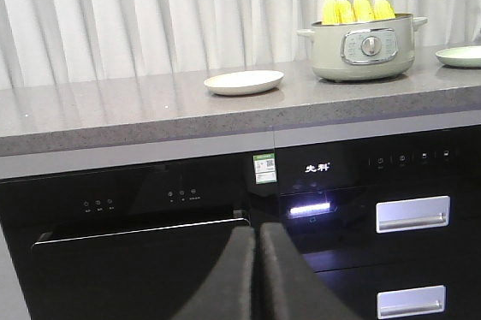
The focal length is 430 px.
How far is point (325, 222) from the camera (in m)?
0.946
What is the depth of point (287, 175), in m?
0.906
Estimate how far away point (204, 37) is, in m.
1.426
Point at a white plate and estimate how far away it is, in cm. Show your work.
Pixel: (258, 84)
Edge pixels: (207, 86), (281, 78)
Apparent size = √((281 − 207)² + (86 − 78)²) = 74 px
True size ≈ 17.2 cm
Distance = focal length × true size ÷ apparent size = 430 × 17.2 ÷ 74 = 99.9 cm
